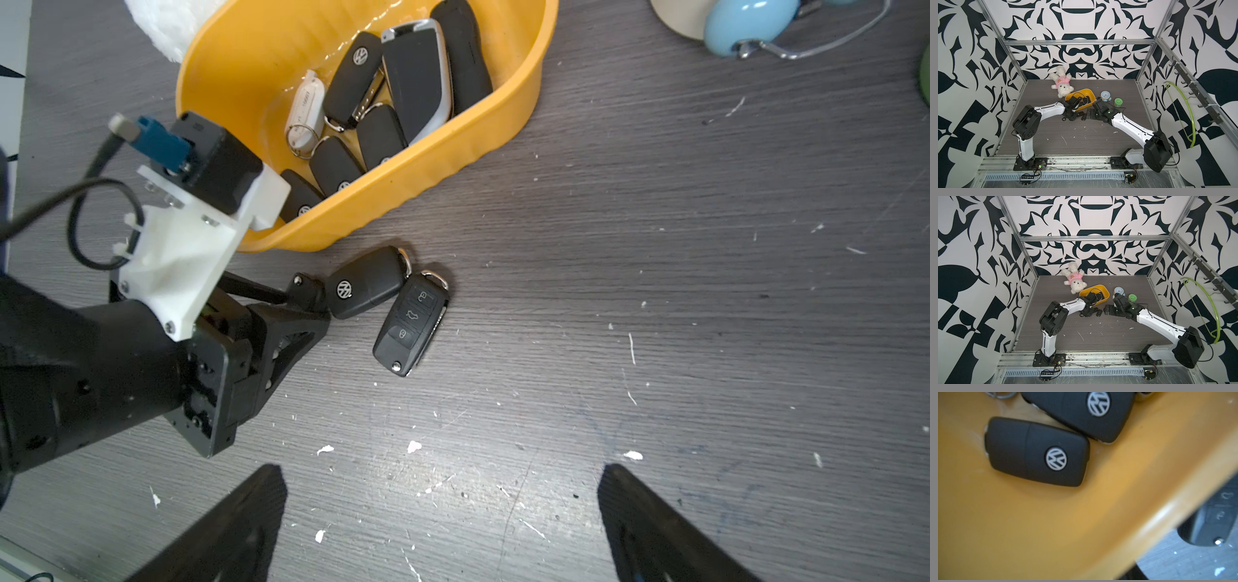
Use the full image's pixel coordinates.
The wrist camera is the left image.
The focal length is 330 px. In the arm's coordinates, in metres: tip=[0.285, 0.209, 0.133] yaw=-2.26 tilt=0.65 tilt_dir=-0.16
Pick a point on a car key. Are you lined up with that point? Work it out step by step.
Car key: at (366, 288)
Going straight down, the gripper lands at: (522, 396)
Offset right in the picture ≈ -0.105 m
Offset up in the picture ≈ 0.065 m
Picture right, in the arm's axes = (cos(yaw), sin(yaw)) = (cos(-2.26), sin(-2.26)) = (-0.636, -0.772)
Picture up, in the arm's axes = (-sin(yaw), cos(yaw)) = (0.772, -0.636)
Move = offset right × picture right + offset up × picture up = -0.105 × (-0.636, -0.772) + 0.065 × (0.772, -0.636) = (0.117, 0.040) m
New position = tip + move = (0.285, 0.209) + (0.117, 0.040) = (0.402, 0.249) m
Distance to move = √(0.117² + 0.040²) = 0.124 m
Lined up (within 0.02 m)? 0.124 ≥ 0.02, so no
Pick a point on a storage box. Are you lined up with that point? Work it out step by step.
Storage box: at (454, 147)
Going straight down, the gripper lands at: (522, 396)
Offset right in the picture ≈ -0.028 m
Offset up in the picture ≈ 0.134 m
Picture right, in the arm's axes = (cos(yaw), sin(yaw)) = (cos(-2.26), sin(-2.26)) = (-0.636, -0.772)
Picture up, in the arm's axes = (-sin(yaw), cos(yaw)) = (0.772, -0.636)
Move = offset right × picture right + offset up × picture up = -0.028 × (-0.636, -0.772) + 0.134 × (0.772, -0.636) = (0.121, -0.064) m
New position = tip + move = (0.285, 0.209) + (0.121, -0.064) = (0.406, 0.145) m
Distance to move = √(0.121² + (-0.064)²) = 0.137 m
Lined up (within 0.02 m)? 0.137 ≥ 0.02, so no
